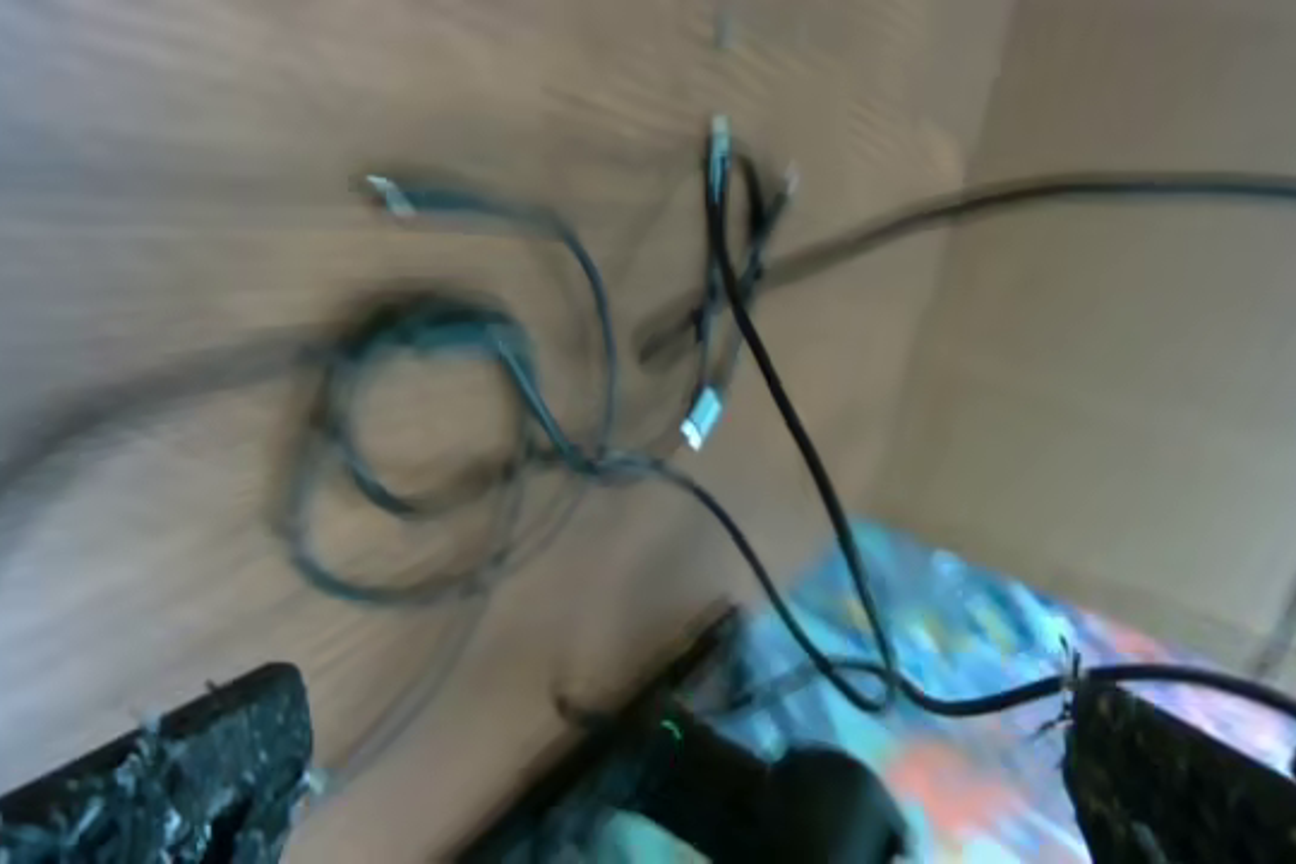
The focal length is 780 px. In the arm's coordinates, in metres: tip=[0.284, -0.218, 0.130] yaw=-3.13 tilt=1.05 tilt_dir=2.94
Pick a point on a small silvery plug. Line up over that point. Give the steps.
Small silvery plug: pixel (699, 430)
Going straight down, the gripper lands at: (67, 378)
Error right in the image ~ 0.251 m
Error up in the image ~ -0.171 m
Image right, in the arm's axes = (cos(yaw), sin(yaw)) = (cos(-3.13), sin(-3.13)) = (-1.000, -0.012)
Image up, in the arm's axes = (-sin(yaw), cos(yaw)) = (0.012, -1.000)
Move = error right * image right + error up * image up = 0.251 * (-1.000, -0.012) + (-0.171) * (0.012, -1.000) = (-0.253, 0.168) m
Target = tip + move = (0.284, -0.218) + (-0.253, 0.168) = (0.031, -0.050) m
Length of the move = sqrt((-0.253)**2 + 0.168**2) = 0.304 m
Lined up already (within 0.02 m)? 0.304 >= 0.02, so no
